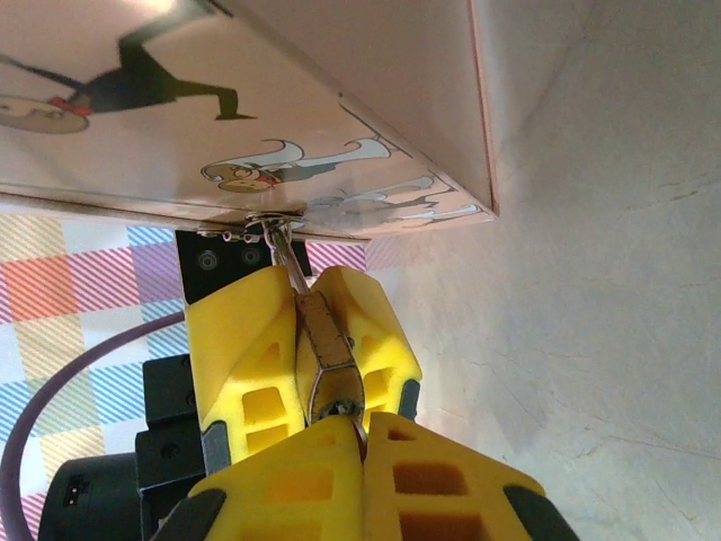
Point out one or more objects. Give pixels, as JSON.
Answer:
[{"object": "padlock", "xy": [252, 237]}]

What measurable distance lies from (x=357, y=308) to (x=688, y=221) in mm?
107

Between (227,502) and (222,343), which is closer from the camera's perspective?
(227,502)

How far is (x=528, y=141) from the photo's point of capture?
0.206 m

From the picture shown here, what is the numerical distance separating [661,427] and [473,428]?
0.183 m

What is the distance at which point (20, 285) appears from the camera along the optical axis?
633 mm

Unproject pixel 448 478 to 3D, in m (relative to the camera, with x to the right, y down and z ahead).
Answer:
(0.015, 0.033, 0.070)

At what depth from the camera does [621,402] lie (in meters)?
0.171

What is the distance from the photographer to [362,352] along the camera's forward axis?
0.107 m

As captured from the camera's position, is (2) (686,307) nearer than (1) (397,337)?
No

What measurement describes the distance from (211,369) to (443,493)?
0.059m

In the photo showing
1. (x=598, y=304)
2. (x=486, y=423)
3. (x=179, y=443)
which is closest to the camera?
(x=179, y=443)

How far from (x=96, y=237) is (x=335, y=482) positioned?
0.697 m

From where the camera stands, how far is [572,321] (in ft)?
0.634

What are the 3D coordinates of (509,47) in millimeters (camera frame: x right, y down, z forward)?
(74, -107, 210)

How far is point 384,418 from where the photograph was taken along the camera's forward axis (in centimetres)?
8.6

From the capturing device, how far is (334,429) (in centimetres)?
8.1

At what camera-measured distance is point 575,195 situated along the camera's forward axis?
0.592 ft
